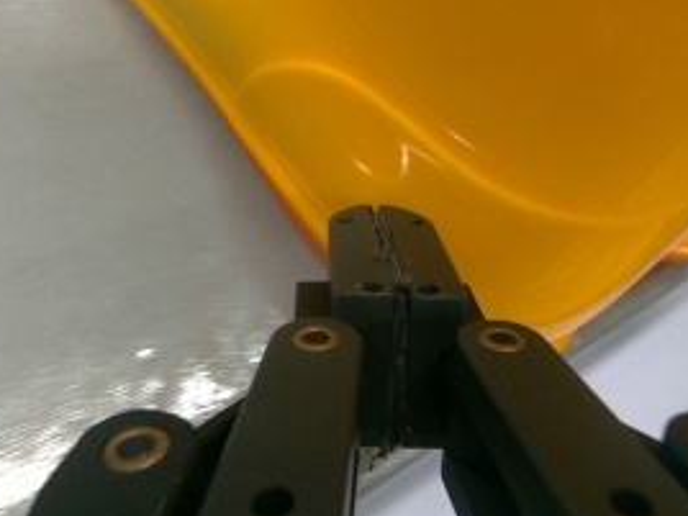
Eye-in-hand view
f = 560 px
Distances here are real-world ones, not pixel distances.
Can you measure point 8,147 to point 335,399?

about 9.9cm

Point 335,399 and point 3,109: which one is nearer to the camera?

point 335,399

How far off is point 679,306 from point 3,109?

about 44.1cm

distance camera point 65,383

about 10.6cm

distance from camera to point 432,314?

about 8.3cm

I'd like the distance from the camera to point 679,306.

about 41.3cm

